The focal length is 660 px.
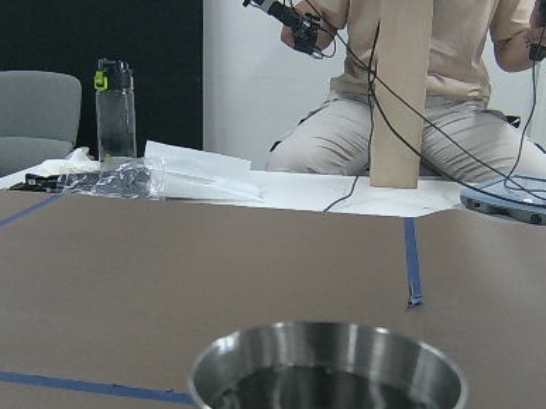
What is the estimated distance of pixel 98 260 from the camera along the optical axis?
55.4 cm

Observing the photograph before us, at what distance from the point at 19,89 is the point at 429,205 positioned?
1801mm

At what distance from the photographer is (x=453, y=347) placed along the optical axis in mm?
412

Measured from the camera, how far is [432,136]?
163.7cm

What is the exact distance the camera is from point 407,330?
0.433 m

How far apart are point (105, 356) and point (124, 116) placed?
0.863 metres

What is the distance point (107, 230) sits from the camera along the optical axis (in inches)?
24.97

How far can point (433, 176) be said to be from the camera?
1.646 m

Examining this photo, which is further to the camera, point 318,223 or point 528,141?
point 528,141

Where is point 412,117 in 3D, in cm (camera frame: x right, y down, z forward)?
(26.6, -16.4, 126.7)

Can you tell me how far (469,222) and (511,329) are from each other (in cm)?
25.8

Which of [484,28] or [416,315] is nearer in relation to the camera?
[416,315]

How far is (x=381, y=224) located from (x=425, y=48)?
666 millimetres

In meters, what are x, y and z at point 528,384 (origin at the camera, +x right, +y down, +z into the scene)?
(0.145, 0.103, 0.370)

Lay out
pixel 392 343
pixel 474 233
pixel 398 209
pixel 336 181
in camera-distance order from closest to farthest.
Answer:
pixel 392 343 → pixel 474 233 → pixel 398 209 → pixel 336 181

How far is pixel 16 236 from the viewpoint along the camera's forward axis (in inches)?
24.15

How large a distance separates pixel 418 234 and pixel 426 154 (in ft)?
3.432

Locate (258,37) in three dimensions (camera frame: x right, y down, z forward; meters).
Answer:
(-0.054, -0.638, 2.560)

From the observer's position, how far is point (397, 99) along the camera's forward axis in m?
1.264

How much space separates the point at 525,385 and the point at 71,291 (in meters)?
0.320

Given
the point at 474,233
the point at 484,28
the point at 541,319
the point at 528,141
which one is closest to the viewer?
the point at 541,319

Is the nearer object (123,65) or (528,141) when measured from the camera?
(123,65)

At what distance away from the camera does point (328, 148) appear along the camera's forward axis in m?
1.525
